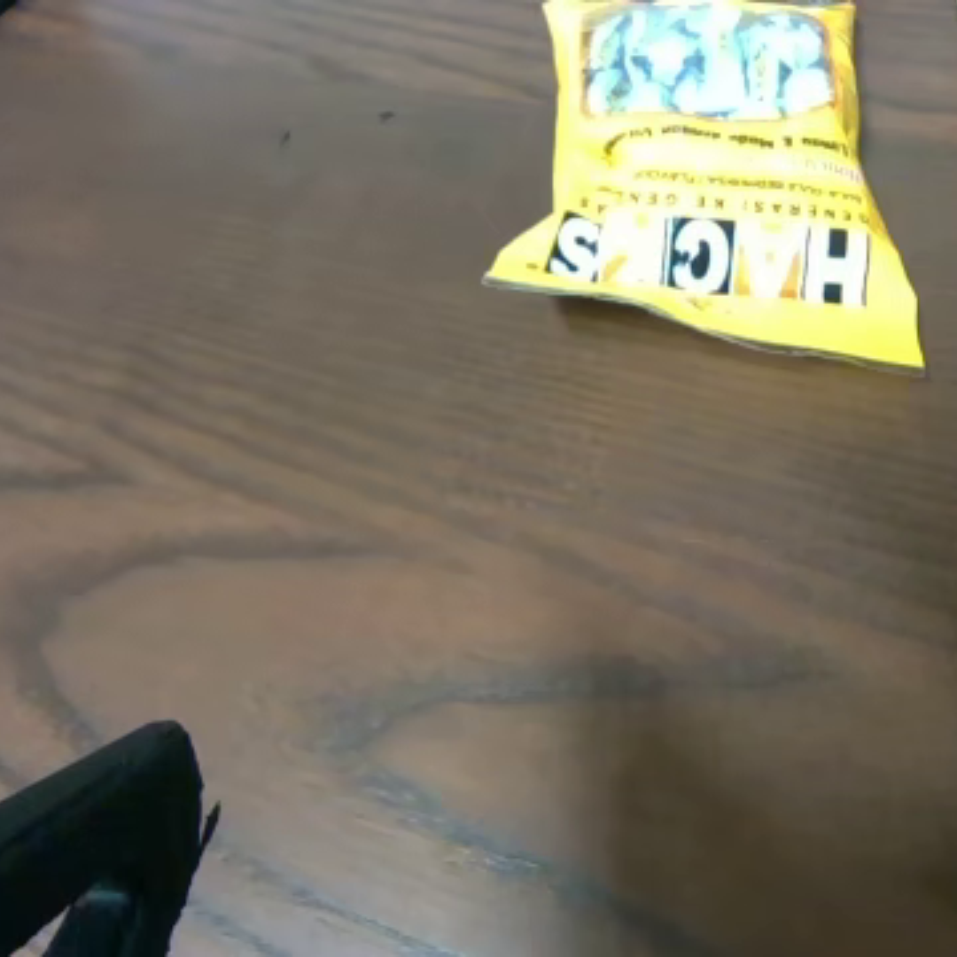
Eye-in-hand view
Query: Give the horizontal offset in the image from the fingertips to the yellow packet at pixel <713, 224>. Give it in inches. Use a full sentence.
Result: The left/right gap between the gripper fingers and the yellow packet at pixel <713, 224> measures 1.1 in to the right.
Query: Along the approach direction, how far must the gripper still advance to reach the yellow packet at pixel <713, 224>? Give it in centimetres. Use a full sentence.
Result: Along the gripper's pointing direction, the yellow packet at pixel <713, 224> lies ahead of the fingertips by 16.3 cm.
